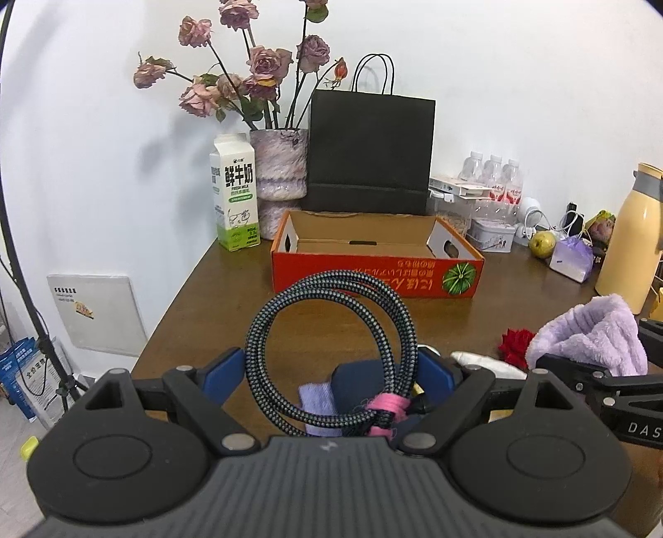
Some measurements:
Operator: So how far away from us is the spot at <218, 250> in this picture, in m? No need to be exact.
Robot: Depth: 0.60 m.
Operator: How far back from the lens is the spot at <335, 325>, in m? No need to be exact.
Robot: Roughly 0.39 m from the viewpoint.
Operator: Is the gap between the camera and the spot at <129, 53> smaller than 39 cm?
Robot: no
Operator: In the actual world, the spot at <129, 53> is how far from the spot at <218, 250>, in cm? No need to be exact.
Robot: They're about 60 cm apart.
